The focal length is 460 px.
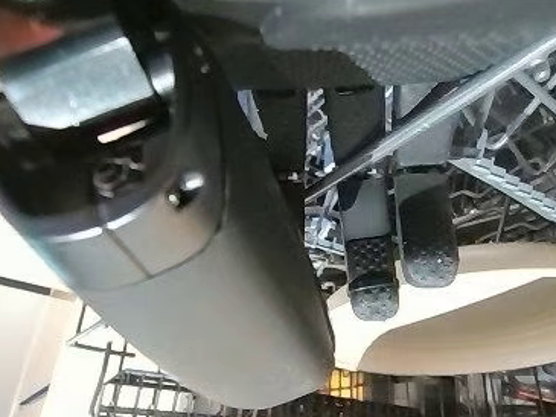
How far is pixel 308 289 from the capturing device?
0.302ft

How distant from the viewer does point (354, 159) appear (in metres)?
0.125

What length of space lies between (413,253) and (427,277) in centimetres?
1.0

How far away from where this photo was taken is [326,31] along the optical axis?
0.197 feet

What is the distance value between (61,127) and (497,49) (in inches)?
2.27

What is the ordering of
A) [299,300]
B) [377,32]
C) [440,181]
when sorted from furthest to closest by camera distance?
[440,181] → [299,300] → [377,32]

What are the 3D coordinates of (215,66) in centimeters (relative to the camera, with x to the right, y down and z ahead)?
(-0.8, -1.9, 6.6)

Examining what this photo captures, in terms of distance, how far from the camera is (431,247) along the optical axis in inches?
4.84

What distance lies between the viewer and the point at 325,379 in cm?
12.0

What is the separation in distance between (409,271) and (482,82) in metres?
0.051

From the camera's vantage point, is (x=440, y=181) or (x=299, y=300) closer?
(x=299, y=300)

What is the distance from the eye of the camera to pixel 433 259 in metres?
0.124

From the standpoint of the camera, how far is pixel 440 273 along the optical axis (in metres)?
0.125

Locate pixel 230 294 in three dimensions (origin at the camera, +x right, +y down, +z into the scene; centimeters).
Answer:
(-0.8, 1.4, 7.5)

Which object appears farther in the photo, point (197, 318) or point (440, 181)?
point (440, 181)

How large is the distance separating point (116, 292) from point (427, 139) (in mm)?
85

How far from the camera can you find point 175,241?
6.4 centimetres
